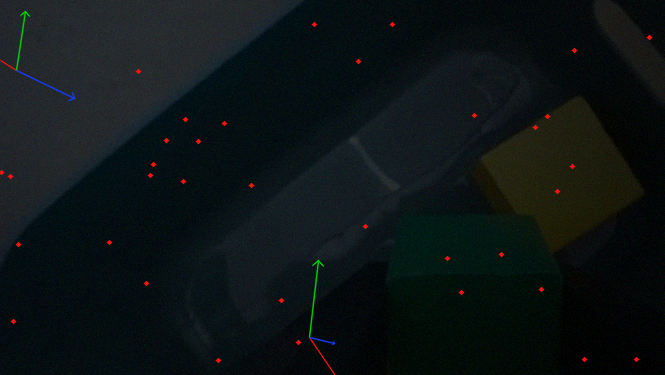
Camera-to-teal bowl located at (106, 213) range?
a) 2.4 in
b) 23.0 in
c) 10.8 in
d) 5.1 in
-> d)
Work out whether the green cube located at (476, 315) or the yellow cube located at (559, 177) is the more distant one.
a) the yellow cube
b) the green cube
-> a)
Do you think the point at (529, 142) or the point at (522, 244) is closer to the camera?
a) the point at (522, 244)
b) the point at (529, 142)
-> a)
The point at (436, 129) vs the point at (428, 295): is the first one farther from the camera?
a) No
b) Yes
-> b)
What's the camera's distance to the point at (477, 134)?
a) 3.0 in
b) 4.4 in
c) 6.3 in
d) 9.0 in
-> c)
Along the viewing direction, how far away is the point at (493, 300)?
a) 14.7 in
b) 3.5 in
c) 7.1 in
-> b)
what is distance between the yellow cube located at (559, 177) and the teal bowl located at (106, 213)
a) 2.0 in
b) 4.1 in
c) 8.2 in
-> b)
